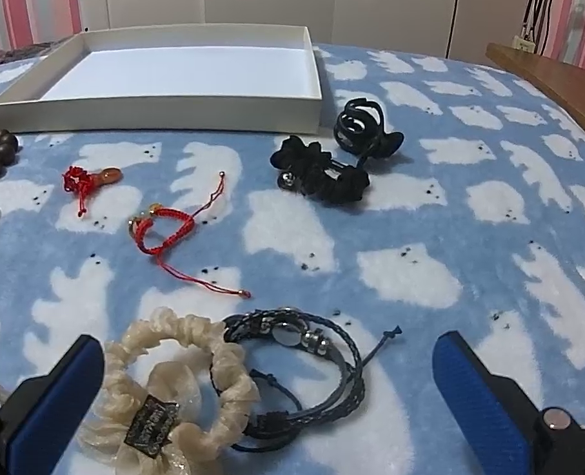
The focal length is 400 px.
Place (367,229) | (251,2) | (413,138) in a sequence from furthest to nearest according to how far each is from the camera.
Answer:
(251,2) → (413,138) → (367,229)

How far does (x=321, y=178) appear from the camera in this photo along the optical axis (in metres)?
0.260

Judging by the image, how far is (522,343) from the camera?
0.192 metres

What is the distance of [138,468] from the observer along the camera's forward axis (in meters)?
0.128

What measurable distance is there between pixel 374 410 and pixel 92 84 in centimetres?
43.3

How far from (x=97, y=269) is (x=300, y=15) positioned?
1.124 meters

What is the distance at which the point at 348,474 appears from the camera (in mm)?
144

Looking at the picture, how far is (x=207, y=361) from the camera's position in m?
0.178

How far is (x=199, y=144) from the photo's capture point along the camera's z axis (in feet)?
1.022

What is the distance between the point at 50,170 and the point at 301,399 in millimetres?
259

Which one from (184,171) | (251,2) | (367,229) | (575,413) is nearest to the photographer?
(575,413)

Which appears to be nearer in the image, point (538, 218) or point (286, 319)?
point (286, 319)

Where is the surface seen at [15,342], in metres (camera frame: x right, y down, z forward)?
(-0.145, 0.058, 0.168)

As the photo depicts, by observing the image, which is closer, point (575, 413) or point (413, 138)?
point (575, 413)

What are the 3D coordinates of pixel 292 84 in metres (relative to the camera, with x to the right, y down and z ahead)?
(0.001, -0.164, 0.406)

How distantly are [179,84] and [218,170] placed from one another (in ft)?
0.566

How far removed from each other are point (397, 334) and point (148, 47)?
49.2 cm

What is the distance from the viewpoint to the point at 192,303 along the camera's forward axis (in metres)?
0.202

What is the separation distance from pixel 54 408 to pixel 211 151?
0.258 meters

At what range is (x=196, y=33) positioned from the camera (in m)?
0.472

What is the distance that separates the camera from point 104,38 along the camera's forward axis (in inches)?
18.31

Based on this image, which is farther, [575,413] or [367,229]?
[367,229]

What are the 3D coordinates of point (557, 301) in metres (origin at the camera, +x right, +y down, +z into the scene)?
(0.173, 0.043, 0.214)
